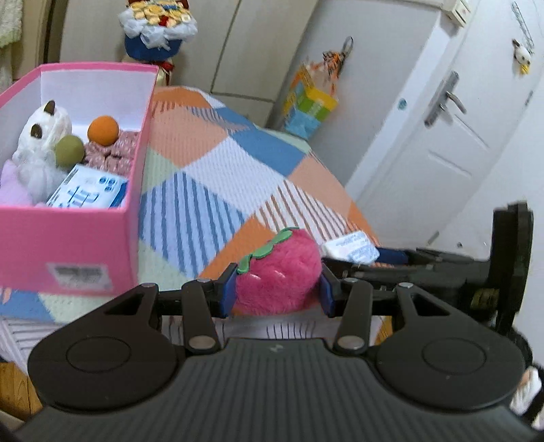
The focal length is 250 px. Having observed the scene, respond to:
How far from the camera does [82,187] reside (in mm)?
207

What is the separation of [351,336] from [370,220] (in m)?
1.025

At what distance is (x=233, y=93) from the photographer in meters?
1.082

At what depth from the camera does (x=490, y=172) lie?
105.3cm

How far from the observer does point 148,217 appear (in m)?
0.253

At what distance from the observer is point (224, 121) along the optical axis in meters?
0.516

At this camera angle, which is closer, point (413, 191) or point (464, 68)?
point (464, 68)

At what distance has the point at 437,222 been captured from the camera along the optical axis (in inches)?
48.67

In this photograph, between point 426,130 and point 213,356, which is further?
point 426,130

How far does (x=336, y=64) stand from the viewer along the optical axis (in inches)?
30.63

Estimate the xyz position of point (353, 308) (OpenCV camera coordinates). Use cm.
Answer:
(2.7, 3.3, 7.9)

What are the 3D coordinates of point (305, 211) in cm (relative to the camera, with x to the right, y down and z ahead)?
(4.5, 0.2, 36.6)

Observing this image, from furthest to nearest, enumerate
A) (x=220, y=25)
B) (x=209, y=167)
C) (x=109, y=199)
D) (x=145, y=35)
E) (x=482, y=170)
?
(x=482, y=170) → (x=220, y=25) → (x=145, y=35) → (x=209, y=167) → (x=109, y=199)

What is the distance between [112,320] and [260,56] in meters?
1.174

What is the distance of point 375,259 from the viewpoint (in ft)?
0.867

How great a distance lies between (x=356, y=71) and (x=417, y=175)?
46.3cm

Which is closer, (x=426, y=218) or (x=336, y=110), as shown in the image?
(x=336, y=110)

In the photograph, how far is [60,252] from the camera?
4.59 inches

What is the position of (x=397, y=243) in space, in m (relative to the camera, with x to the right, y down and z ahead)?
(0.667, 0.181, 1.257)

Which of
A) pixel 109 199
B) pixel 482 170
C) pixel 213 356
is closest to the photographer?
pixel 213 356

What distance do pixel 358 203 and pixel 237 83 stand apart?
2.429 ft

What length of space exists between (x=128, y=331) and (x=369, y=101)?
32.67 inches

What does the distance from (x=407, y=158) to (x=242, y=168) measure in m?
0.672
